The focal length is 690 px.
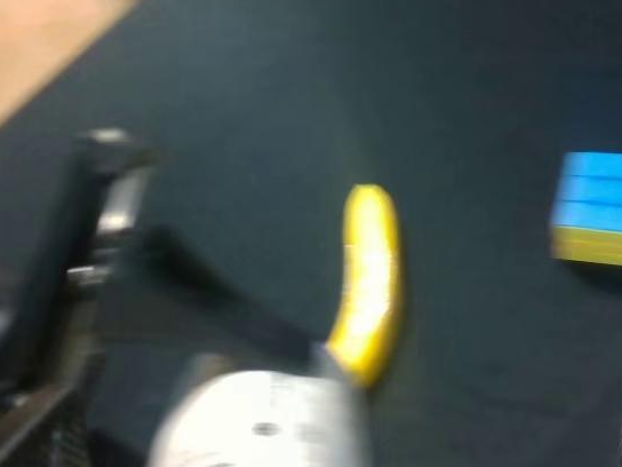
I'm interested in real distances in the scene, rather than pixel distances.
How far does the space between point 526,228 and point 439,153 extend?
0.286 ft

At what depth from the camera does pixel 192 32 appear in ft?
2.121

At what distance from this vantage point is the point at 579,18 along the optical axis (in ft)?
1.757

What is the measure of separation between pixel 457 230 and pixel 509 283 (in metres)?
0.052

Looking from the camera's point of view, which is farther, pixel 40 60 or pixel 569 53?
pixel 40 60

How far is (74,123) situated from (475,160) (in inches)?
14.26

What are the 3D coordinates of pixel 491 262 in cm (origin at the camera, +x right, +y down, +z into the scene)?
(12.4, 2.0, 47.7)

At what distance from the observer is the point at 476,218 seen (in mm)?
492

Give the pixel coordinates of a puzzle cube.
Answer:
[613,210]

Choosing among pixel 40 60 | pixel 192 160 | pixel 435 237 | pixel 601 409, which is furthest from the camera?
pixel 40 60

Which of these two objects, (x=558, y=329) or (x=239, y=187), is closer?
(x=558, y=329)

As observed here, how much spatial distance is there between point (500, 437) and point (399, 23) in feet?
1.117

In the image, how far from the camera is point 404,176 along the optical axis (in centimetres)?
52.1

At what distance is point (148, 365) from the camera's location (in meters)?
0.522

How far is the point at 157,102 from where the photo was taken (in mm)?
621

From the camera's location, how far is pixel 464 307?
0.470m

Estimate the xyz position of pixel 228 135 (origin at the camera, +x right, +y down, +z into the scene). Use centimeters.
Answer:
(-6.9, -8.2, 58.3)

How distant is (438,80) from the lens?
1.797 feet
